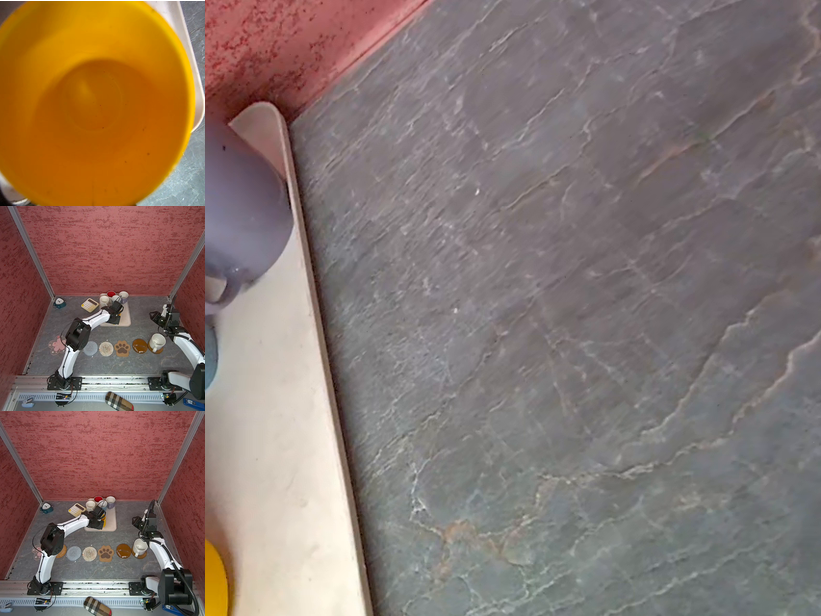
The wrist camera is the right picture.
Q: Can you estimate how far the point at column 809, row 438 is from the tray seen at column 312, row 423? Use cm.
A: 22.7 cm
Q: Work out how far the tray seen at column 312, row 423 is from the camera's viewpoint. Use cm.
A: 34.3 cm
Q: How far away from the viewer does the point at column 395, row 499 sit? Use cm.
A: 31.1 cm
